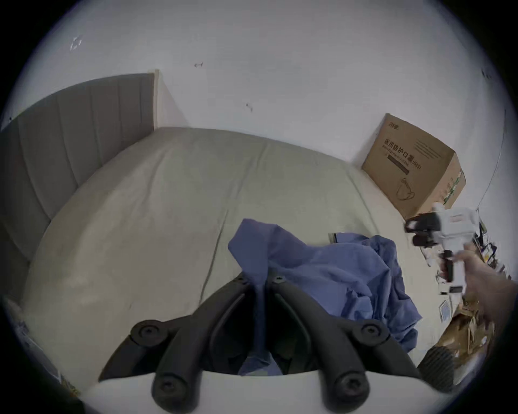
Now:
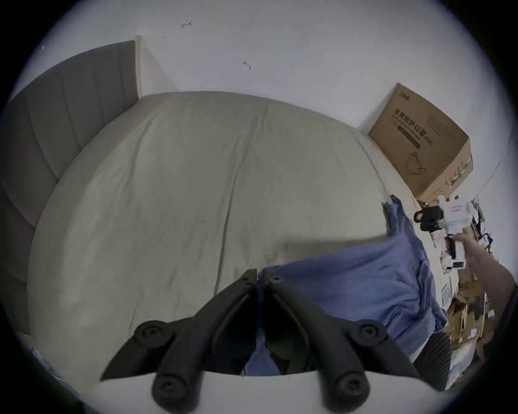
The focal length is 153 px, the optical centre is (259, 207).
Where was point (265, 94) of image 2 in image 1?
[265, 133]
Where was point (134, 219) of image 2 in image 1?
[146, 229]
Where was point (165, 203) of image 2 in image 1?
[172, 220]
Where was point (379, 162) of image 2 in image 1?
[369, 192]
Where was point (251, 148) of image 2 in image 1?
[246, 182]
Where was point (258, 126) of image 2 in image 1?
[254, 163]
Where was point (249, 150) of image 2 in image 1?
[244, 184]
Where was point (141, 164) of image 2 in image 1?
[155, 187]
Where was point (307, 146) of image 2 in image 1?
[296, 181]
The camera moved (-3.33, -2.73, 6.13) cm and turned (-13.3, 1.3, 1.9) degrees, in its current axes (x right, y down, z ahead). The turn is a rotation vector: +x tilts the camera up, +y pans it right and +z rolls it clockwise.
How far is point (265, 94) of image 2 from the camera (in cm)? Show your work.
Match in image 1: (265, 133)
Lens distortion: too large to triangulate
Depth by eye ≈ 67.7 cm
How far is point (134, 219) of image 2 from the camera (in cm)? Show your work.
Match in image 1: (146, 229)
Lens distortion: too large to triangulate
Depth by eye ≈ 19.8 cm
